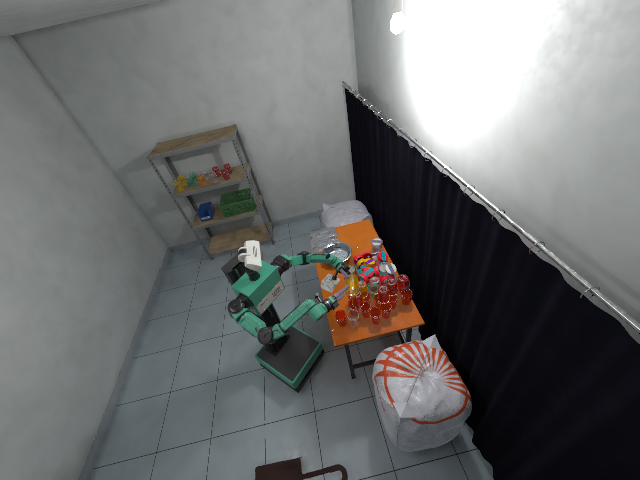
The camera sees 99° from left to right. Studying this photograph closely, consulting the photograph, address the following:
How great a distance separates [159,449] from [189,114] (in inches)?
121.61

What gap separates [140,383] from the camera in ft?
8.45

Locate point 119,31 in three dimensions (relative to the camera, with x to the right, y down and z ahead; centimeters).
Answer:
(-178.4, -185.5, 244.9)

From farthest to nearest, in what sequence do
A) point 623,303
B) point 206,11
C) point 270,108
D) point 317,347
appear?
point 270,108
point 206,11
point 317,347
point 623,303

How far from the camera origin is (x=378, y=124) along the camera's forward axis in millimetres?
2193

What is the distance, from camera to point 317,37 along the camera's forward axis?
8.924ft

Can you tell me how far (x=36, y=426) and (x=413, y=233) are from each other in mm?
2889

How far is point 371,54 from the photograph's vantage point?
2.42 meters

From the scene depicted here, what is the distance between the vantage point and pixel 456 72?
135.3 cm

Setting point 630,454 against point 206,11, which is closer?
point 630,454

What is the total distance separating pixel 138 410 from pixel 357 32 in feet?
13.06

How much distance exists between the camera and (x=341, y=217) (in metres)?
2.80

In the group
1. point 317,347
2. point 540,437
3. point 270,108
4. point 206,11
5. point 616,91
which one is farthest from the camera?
point 270,108

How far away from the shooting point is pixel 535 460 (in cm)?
120.3

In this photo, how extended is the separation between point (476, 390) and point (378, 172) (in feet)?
5.80

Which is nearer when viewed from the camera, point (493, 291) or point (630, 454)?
point (630, 454)

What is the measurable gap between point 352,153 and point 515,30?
2.45 meters

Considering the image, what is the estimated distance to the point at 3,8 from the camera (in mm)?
1295

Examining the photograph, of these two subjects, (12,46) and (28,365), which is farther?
(12,46)

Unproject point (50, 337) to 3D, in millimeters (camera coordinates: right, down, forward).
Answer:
(-2015, 729, 2057)

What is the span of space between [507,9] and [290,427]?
2668 millimetres

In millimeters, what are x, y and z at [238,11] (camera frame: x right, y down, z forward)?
(-740, -2075, 2500)

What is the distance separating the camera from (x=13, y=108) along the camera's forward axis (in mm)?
2211
